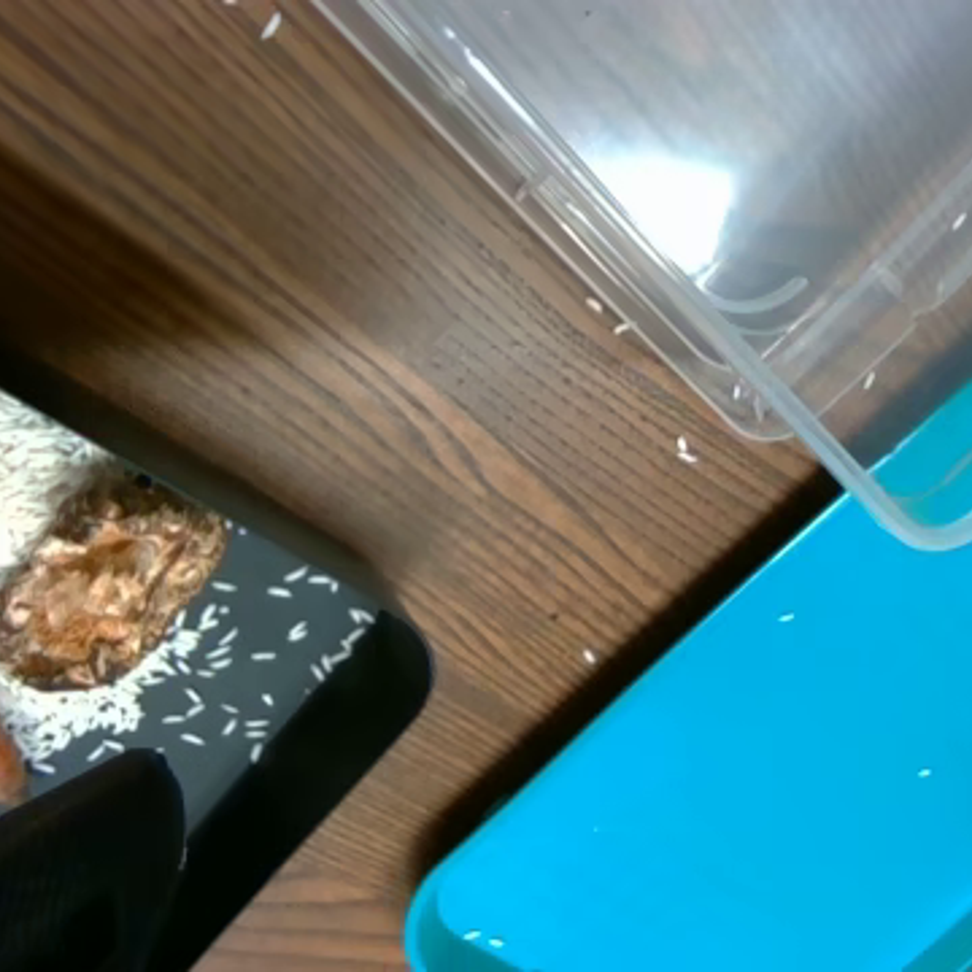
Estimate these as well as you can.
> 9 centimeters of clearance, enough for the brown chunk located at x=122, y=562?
yes
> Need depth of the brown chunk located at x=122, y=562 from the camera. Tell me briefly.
21.8 centimeters.
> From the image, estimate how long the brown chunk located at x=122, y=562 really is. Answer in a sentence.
It's about 6.3 centimeters long.
